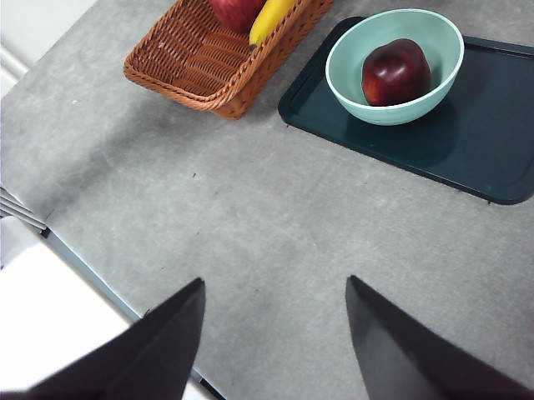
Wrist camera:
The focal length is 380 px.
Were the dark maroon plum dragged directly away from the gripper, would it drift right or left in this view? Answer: right
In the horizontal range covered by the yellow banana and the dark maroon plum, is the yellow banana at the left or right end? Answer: left
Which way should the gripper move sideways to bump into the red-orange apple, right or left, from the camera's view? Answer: left
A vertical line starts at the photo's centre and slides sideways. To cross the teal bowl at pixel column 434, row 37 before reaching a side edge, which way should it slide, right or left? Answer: right
